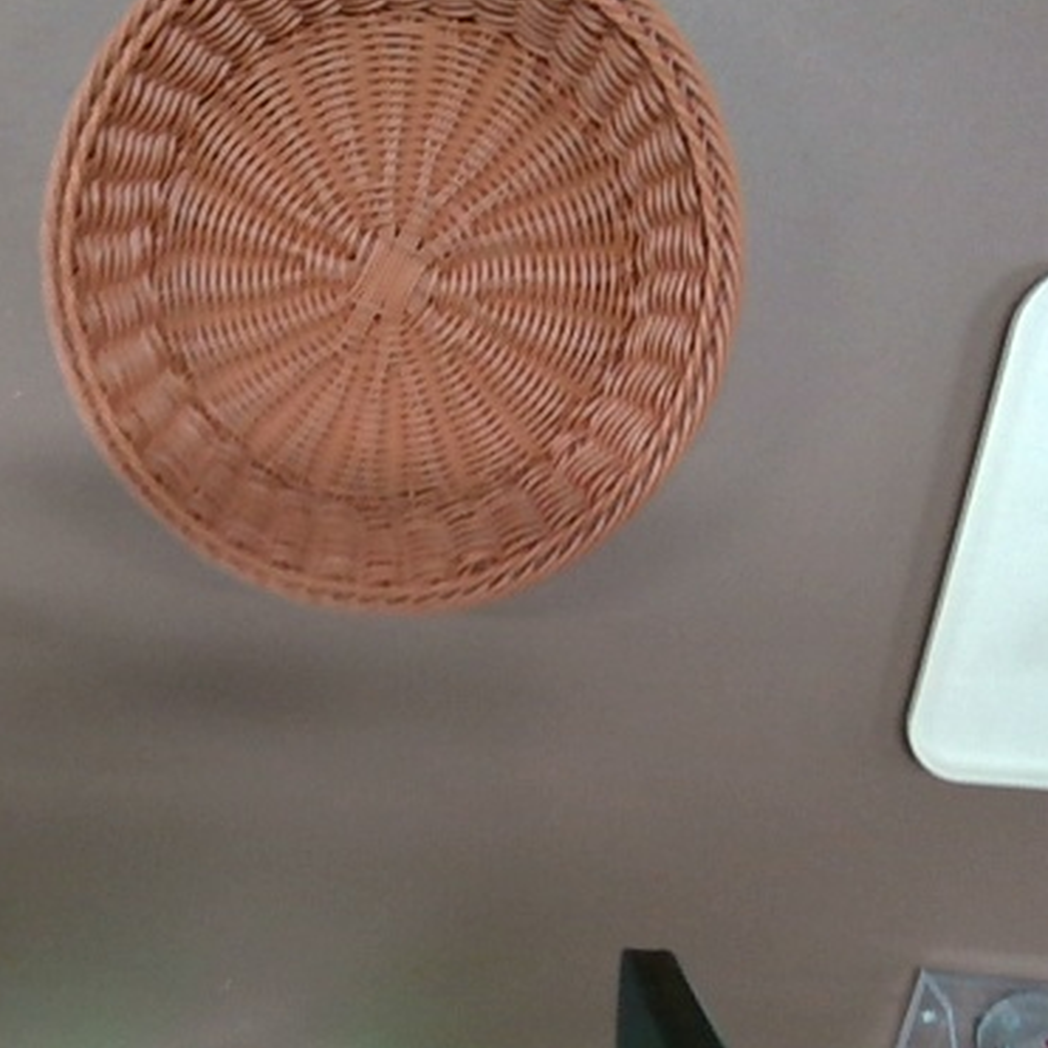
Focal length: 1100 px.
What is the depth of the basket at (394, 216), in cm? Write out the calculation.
Physical span ≈ 28.7 cm
Edge pixels: (46, 265), (738, 265)
Span in pixels = 738 − 46 = 692 px
Depth = focal length × physical span / span in pixels = 1100 × 28.7 / 692 = 45.6 cm
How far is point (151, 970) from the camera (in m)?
0.648
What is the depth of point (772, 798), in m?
0.598
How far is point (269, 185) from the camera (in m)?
0.485
